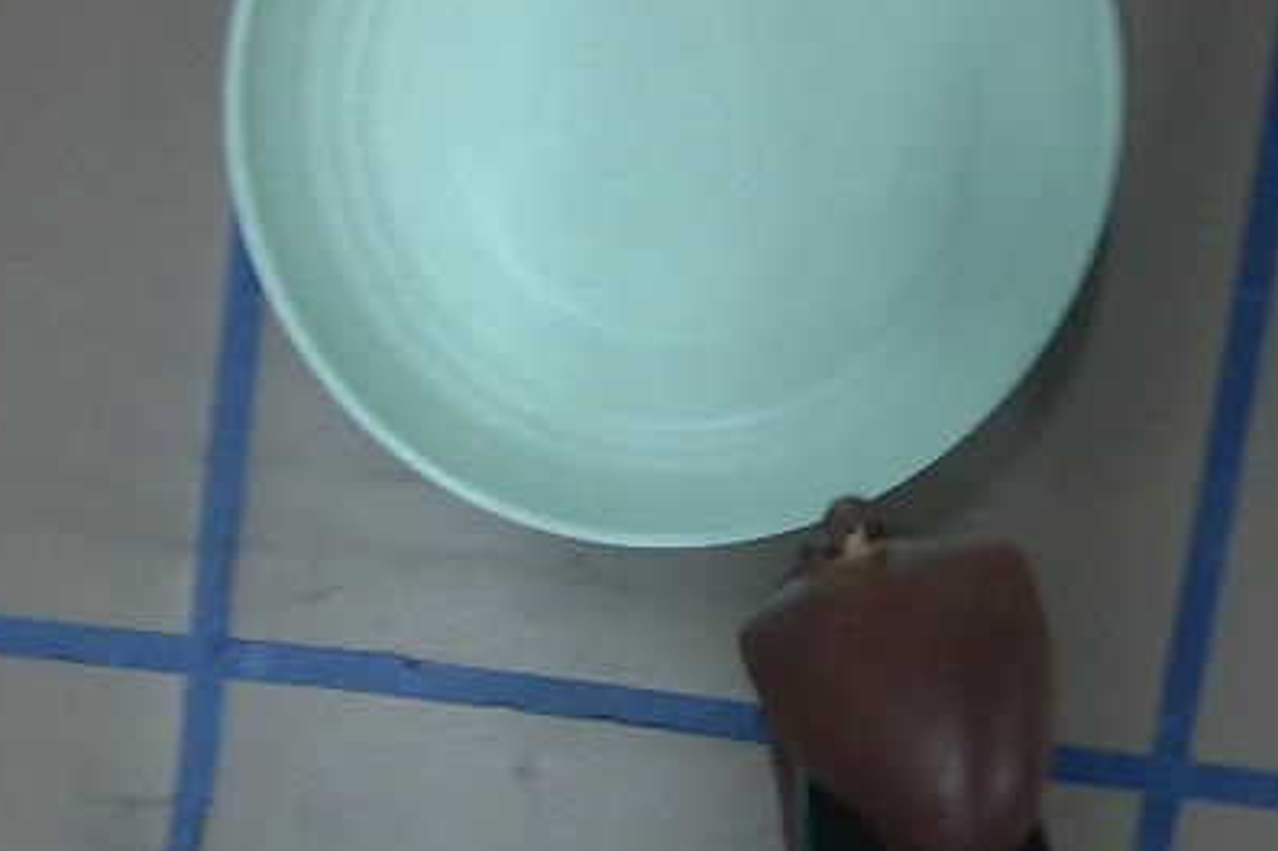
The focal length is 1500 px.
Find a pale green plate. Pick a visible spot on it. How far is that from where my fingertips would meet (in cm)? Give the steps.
Where the fingertips would meet: at (907, 843), depth ≈ 16.0 cm
Pale green plate: at (671, 105), depth ≈ 35.5 cm
Forward = object depth - fingertip depth = 35.5 - 16.0 = 19.5 cm
Right of the fingertips ≈ -4.2 cm
Down from the fingertips ≈ -10.4 cm
Total distance = sqrt(forward^2 + right^2 + down^2) = sqrt(19.5^2 + (-4.2)^2 + (-10.4)^2) = 22.5 cm
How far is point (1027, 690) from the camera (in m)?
0.138
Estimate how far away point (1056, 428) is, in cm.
36.6
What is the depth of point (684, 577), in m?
0.369
